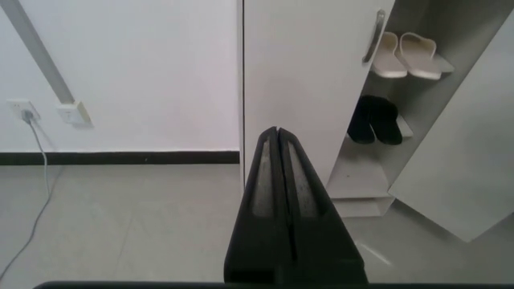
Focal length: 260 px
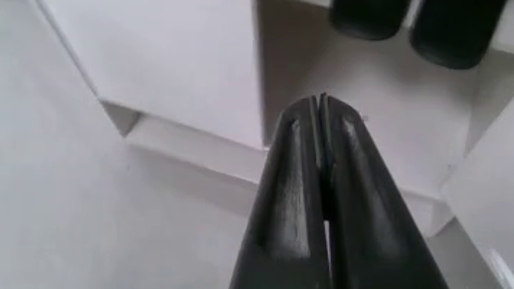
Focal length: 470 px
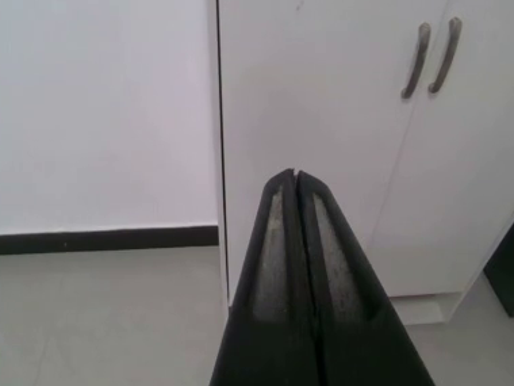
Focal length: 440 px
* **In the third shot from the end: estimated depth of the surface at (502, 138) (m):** 0.645
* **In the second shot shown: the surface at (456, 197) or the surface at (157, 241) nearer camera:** surface at (456, 197)
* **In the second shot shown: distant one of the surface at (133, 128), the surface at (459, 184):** surface at (133, 128)
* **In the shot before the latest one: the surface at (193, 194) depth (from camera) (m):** 0.854
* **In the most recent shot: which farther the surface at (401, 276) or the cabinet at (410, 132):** surface at (401, 276)
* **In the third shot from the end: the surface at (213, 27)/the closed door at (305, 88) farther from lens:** surface at (213, 27)
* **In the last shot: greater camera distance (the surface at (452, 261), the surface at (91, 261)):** surface at (91, 261)
